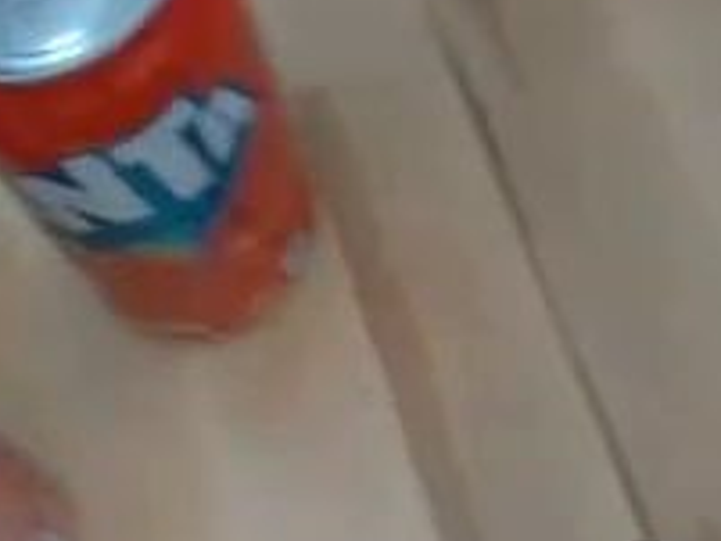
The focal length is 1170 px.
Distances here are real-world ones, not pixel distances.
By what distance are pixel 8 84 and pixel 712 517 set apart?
0.182 metres

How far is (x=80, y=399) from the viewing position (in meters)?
0.306

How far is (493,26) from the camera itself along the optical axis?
13.18 inches

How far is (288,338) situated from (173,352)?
3.1cm

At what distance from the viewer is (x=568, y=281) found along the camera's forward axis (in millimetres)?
303

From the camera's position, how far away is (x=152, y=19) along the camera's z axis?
0.204m

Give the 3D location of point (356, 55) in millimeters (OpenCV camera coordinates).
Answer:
(-3, -59, 337)

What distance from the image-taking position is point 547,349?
29.6 cm

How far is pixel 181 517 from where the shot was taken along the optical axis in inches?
11.40

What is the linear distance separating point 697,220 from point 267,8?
133 mm

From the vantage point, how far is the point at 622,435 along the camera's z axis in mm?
286

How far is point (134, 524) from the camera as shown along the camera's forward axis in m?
0.291

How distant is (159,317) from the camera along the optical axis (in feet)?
0.942

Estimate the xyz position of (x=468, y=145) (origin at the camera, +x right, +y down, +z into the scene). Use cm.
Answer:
(2.6, -3.2, 32.1)

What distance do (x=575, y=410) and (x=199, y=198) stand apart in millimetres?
108

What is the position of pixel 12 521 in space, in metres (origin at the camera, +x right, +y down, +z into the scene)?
(-0.078, 0.056, 0.250)

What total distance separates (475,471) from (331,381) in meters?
0.043
